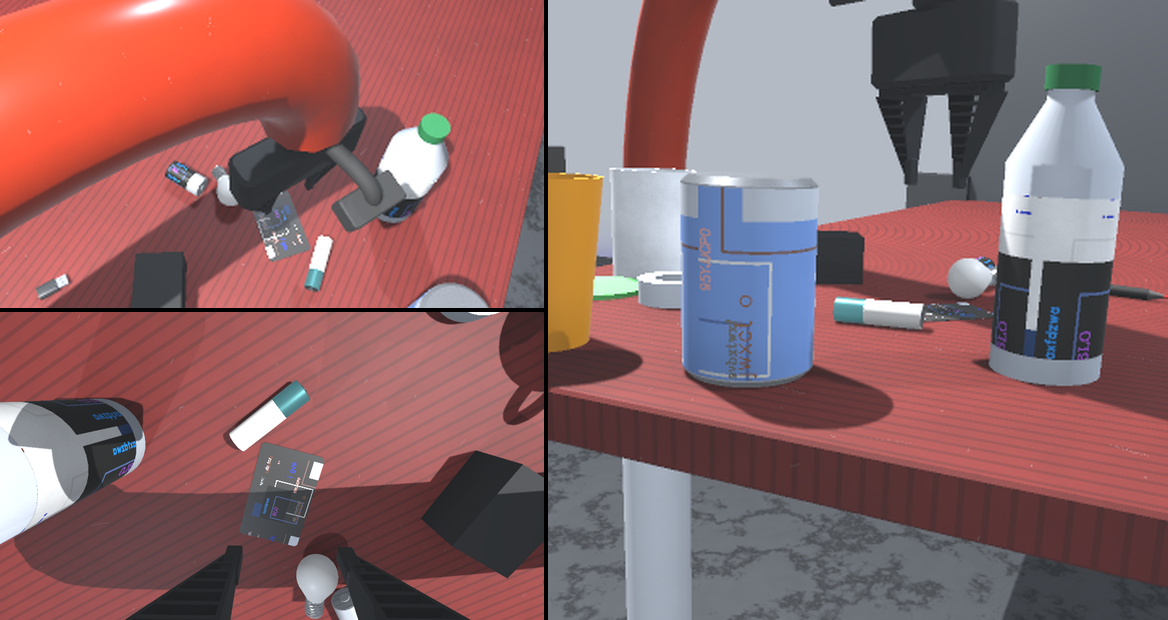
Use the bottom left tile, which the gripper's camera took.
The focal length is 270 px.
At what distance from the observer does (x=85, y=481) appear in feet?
0.516

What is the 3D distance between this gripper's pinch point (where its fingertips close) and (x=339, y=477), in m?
0.111

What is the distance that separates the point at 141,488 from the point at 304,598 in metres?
0.184

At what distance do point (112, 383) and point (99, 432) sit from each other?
2.49 inches

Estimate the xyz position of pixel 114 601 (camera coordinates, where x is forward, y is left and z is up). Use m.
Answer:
(0.268, 0.155, -0.133)

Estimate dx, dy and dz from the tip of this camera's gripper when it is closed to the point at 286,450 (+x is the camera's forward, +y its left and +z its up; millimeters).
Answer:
(87, -3, 57)

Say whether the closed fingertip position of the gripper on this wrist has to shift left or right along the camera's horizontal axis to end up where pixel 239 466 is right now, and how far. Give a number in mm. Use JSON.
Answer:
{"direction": "left", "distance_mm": 36}

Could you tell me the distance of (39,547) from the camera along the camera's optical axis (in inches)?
9.96

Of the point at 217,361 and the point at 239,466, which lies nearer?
the point at 217,361

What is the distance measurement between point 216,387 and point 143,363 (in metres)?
0.059

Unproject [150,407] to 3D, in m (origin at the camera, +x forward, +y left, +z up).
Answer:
(0.217, 0.097, 0.046)

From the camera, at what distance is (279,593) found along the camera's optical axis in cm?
26.2

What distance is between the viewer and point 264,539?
24.7cm

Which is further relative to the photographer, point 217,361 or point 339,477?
point 339,477

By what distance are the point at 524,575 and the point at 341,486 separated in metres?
0.195

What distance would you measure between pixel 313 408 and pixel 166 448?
124mm

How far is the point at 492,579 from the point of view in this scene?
253mm

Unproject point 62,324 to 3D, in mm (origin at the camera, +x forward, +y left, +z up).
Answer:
(202, 156, 105)

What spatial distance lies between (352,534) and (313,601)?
0.066 m

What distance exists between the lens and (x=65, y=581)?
0.862 feet

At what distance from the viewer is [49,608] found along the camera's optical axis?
27.2 cm

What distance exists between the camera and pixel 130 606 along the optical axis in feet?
0.882

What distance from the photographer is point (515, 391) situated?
0.685 ft
